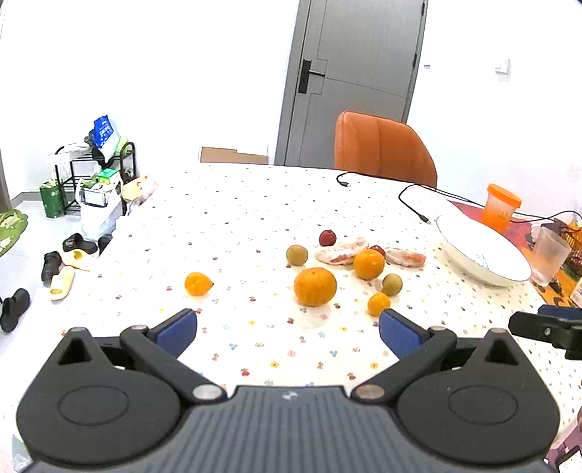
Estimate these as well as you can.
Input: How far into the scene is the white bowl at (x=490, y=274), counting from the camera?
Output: 32.3 cm
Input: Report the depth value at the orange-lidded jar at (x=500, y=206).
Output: 52.5 cm
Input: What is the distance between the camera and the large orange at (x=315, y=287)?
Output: 26.5 cm
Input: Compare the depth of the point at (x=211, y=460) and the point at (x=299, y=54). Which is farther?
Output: the point at (x=299, y=54)
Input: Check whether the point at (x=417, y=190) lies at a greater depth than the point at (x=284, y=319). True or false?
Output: true
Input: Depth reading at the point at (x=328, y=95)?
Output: 162.4 cm
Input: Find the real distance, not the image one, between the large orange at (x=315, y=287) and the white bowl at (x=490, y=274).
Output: 27.1 cm
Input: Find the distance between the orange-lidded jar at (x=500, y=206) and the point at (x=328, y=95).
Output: 140.3 cm
